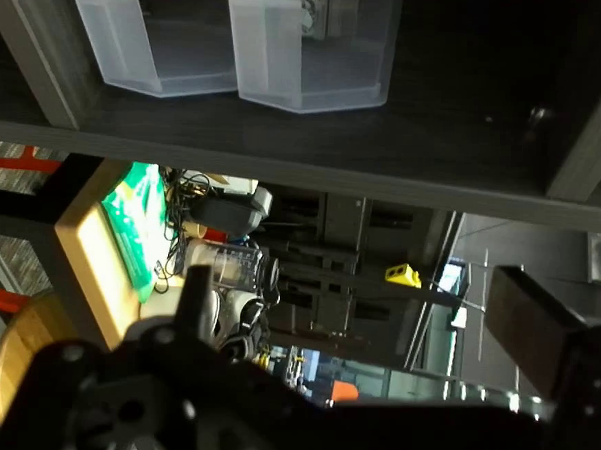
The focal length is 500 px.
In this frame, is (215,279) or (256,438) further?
(215,279)

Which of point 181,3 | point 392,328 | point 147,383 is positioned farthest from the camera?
point 392,328

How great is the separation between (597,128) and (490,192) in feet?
0.240

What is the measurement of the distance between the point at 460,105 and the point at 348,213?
1407 mm

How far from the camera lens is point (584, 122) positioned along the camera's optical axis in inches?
12.00

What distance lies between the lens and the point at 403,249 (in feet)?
6.406

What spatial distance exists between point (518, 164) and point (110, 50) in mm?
319

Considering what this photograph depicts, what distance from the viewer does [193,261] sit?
1047mm

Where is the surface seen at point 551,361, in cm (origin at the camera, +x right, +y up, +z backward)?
(6.3, -3.5, -13.4)

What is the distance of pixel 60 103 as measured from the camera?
0.385 meters

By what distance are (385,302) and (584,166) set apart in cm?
191.2

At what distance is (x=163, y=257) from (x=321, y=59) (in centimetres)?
55.8

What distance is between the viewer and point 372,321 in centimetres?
232.7

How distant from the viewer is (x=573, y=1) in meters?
0.358

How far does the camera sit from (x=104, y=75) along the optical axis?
0.408 metres

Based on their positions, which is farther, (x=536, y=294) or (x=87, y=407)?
(x=536, y=294)

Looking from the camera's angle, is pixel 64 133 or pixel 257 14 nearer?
pixel 257 14

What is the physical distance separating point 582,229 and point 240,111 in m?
0.263

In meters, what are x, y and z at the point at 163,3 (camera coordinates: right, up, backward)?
(-0.127, 0.206, -0.461)

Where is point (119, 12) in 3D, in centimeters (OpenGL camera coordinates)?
(-13.4, 15.7, -36.2)

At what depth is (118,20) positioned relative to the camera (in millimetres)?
368

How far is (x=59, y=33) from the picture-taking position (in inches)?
14.36

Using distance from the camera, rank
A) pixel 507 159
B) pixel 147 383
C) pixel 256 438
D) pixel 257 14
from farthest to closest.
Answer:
pixel 507 159 → pixel 257 14 → pixel 147 383 → pixel 256 438
